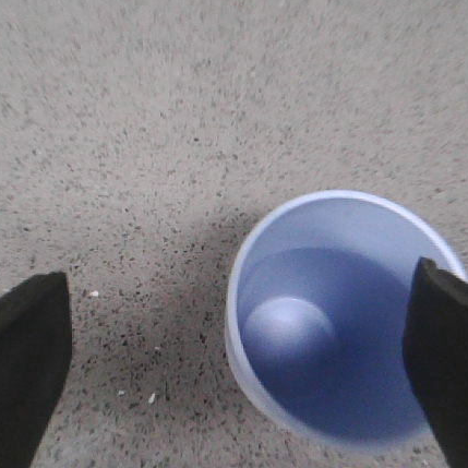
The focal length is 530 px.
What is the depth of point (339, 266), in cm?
23.2
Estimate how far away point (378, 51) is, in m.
0.344
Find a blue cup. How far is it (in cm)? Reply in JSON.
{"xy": [321, 276], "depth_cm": 24.7}
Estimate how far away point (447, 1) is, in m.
0.369
